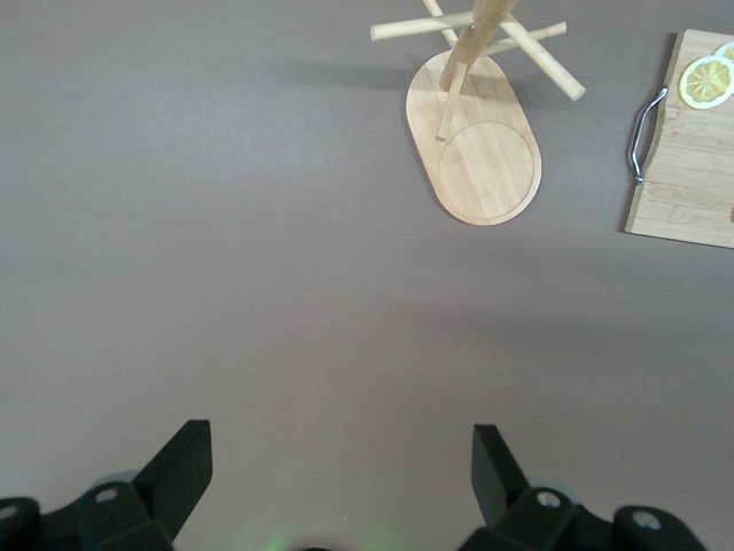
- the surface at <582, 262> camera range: 59 centimetres
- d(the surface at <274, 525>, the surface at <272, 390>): 23 centimetres
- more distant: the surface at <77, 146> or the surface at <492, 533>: The surface at <77, 146>
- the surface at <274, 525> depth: 69 centimetres
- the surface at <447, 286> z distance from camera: 60 centimetres
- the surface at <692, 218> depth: 55 centimetres
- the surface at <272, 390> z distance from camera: 64 centimetres
